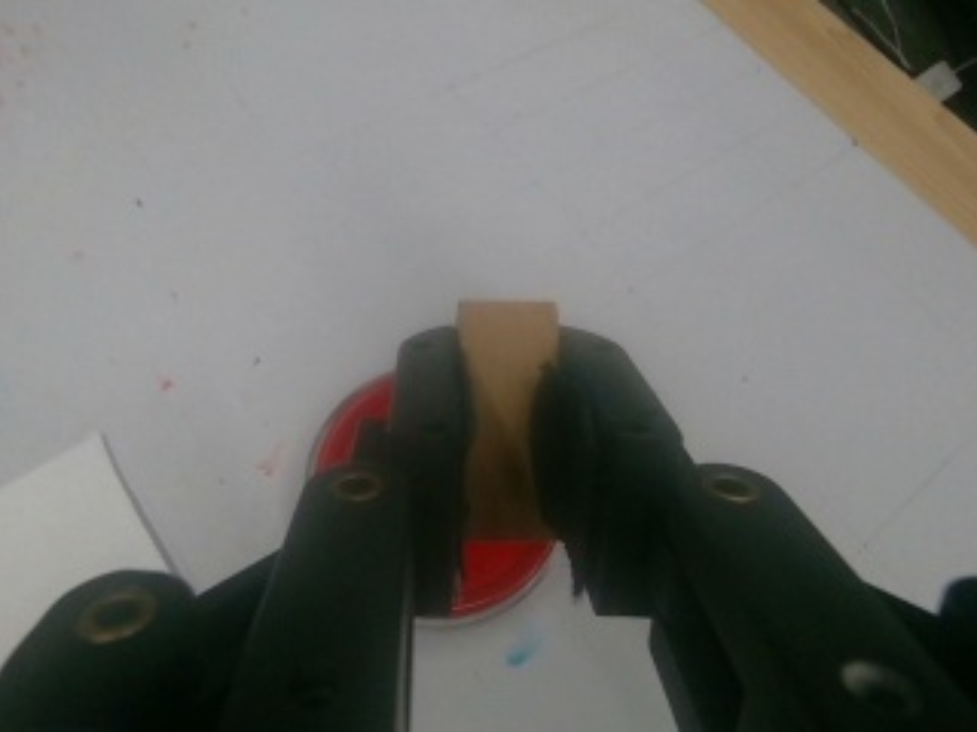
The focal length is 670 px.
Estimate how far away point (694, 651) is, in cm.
6.5
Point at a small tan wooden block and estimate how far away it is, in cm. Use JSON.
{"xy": [508, 327], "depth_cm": 10.2}
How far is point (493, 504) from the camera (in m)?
0.10
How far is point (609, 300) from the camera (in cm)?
25.3
